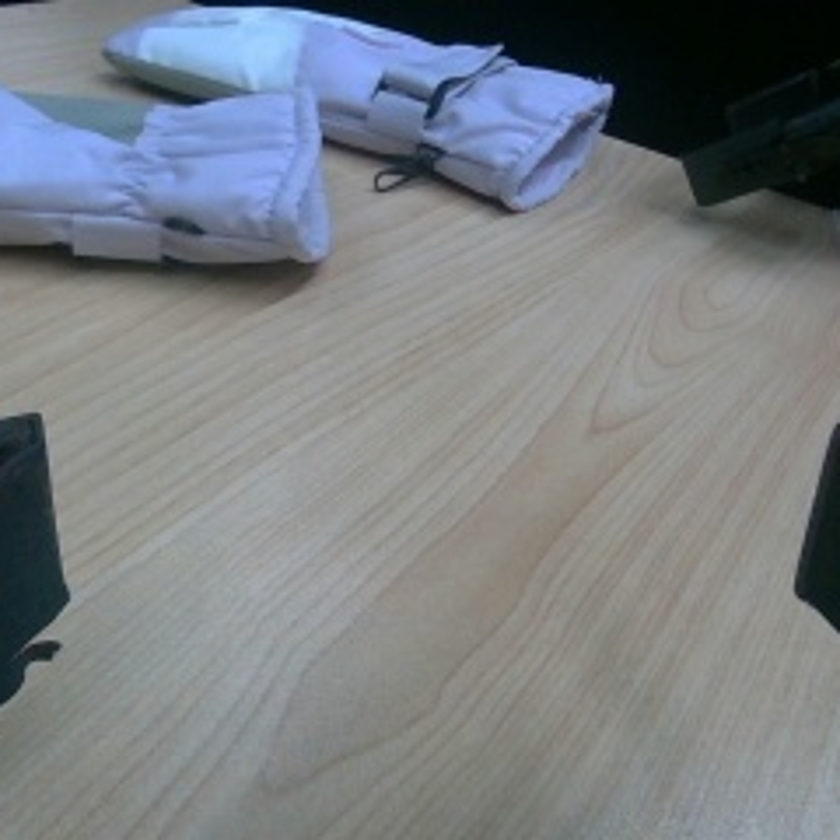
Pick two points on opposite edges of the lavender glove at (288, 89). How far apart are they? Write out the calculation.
Actual size ≈ 24.1 cm
Opposite edges: (107, 56), (593, 145)
Apparent size = √((593 - 107)² + (145 - 56)²) = 494 px
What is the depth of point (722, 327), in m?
0.262
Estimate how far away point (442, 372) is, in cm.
22.4
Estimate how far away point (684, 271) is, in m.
0.292
